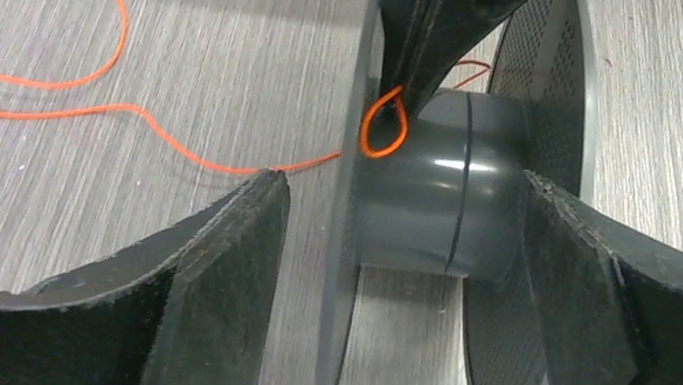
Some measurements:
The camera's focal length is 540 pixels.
For alignment with the grey disc at (545, 55), the direction of travel is right.
In the pointing direction, the distance still to close between the jaws and the grey disc at (545, 55) is 2.5 inches.
